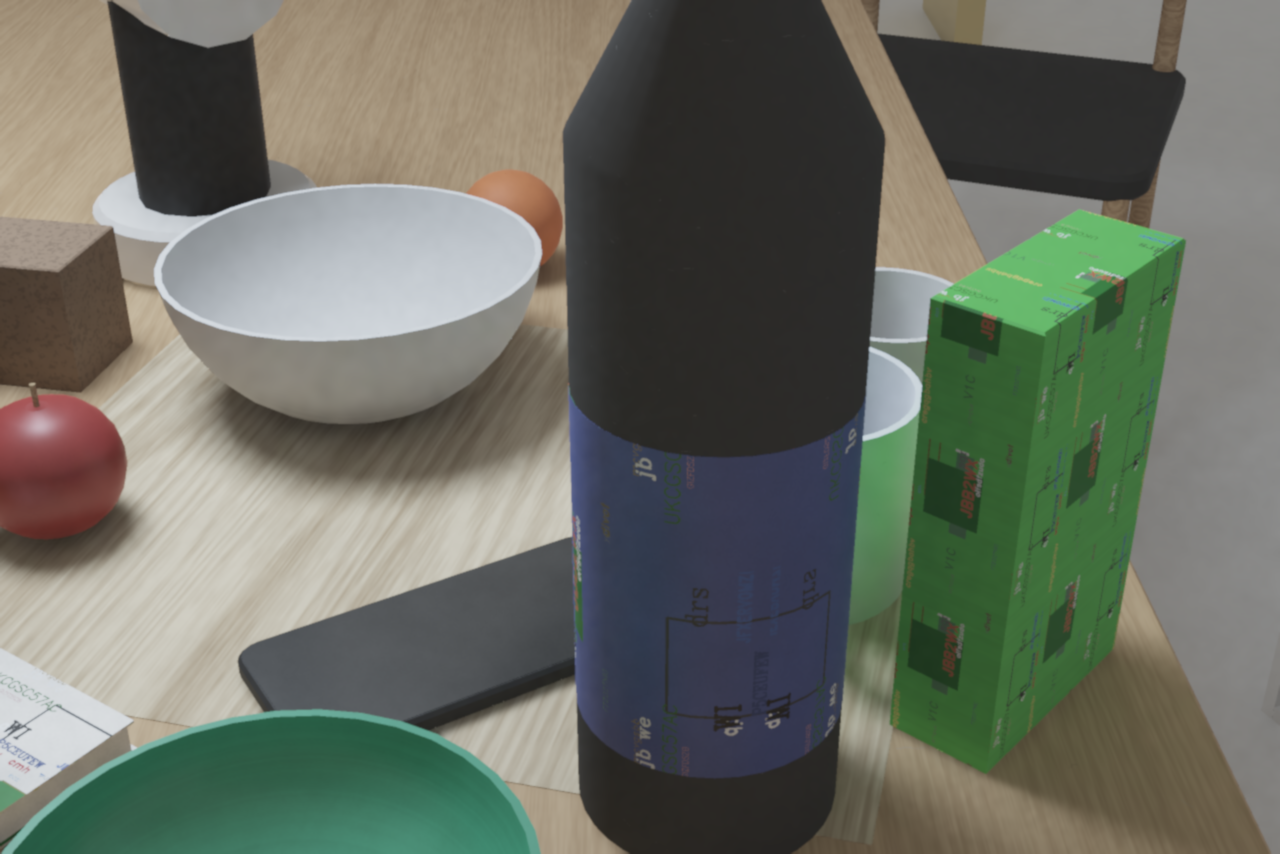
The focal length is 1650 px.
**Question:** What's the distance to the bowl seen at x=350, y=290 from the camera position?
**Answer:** 86.0 centimeters

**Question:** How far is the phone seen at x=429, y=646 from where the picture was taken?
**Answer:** 61.9 centimeters

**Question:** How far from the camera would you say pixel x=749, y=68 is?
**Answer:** 41.3 centimeters

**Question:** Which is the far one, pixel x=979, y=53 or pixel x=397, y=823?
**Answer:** Pixel x=979, y=53

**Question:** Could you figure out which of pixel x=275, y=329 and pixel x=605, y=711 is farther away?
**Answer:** Pixel x=275, y=329

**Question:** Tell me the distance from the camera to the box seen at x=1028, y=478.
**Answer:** 51.1 centimeters

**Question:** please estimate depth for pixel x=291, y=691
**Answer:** 59.6 centimeters

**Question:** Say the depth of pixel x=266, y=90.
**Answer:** 121.0 centimeters

